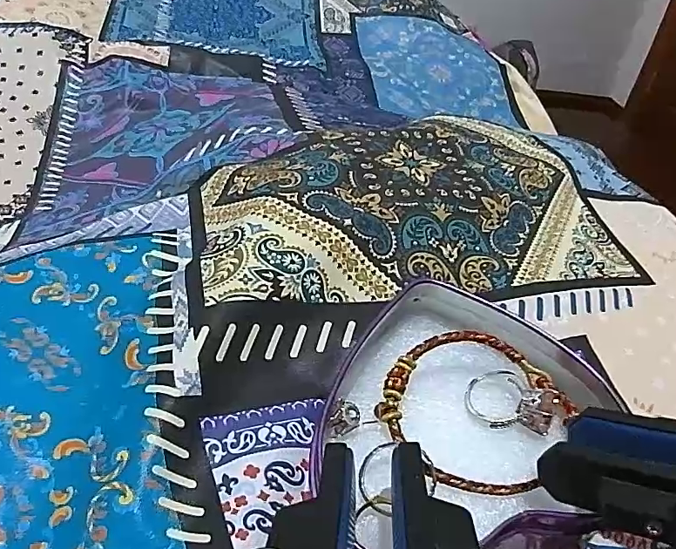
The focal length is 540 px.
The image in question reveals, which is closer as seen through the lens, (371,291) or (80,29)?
(371,291)

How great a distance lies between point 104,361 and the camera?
0.194 metres

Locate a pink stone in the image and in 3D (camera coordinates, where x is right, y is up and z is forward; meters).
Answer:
[504, 396], at (0.054, -0.040, 0.166)

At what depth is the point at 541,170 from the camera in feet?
1.026

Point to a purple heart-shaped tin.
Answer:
(437, 391)

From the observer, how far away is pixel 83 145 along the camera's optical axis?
406 mm

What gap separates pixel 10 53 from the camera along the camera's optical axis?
1.387 ft

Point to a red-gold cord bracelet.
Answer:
(439, 348)

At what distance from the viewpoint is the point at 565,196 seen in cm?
31.1

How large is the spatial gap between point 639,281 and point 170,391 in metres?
0.247

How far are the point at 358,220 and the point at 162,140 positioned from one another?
0.709 ft

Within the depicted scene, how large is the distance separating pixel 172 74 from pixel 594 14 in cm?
186.7

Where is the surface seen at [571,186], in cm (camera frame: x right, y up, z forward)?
(14.8, 5.9, 31.8)

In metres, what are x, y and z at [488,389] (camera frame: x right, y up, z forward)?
(0.049, -0.037, 0.168)

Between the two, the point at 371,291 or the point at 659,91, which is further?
the point at 659,91

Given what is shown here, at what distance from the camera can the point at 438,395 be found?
6.47 inches

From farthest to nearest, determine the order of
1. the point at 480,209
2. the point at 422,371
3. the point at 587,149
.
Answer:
the point at 587,149
the point at 480,209
the point at 422,371

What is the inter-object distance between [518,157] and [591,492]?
24.4 cm

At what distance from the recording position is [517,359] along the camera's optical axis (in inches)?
6.71

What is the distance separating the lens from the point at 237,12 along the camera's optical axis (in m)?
0.603
